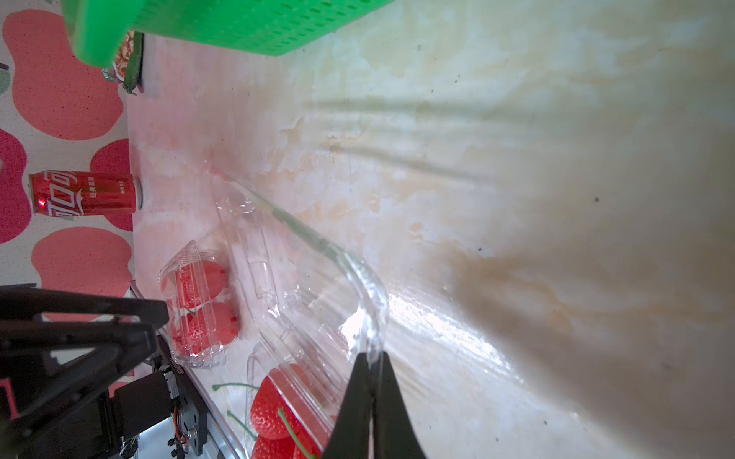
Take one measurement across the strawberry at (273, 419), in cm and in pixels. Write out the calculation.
Actual span ~ 3.0 cm
Edge pixels: (256, 394), (285, 437)
Span in the image = sqrt((285 - 256)**2 + (437 - 394)**2) = 52 px
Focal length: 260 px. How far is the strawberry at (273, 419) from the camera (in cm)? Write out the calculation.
Depth = focal length * actual span / span in the image = 260 * 3.0 / 52 = 15.0 cm
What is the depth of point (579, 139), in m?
0.087
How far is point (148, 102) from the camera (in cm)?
38.5
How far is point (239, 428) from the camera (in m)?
0.262
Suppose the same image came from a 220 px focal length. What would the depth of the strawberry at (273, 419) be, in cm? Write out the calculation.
Depth = focal length * actual span / span in the image = 220 * 3.0 / 52 = 12.7 cm
